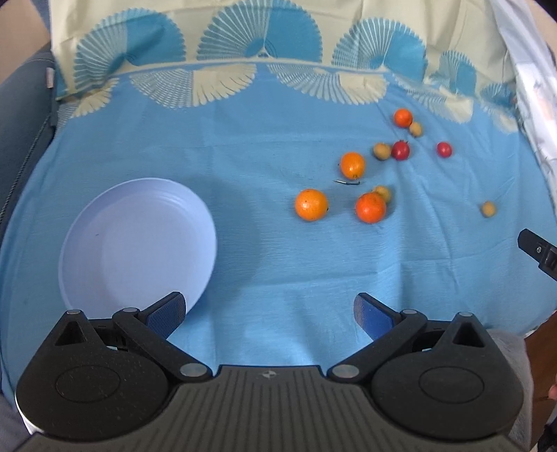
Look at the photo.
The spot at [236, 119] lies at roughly 38.6 cm from the camera.
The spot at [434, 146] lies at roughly 39.9 cm from the camera.
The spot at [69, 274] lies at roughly 23.0 cm from the camera.
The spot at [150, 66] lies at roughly 41.9 cm from the camera.
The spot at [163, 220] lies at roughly 28.7 cm from the camera.
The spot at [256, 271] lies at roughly 27.2 cm from the camera.
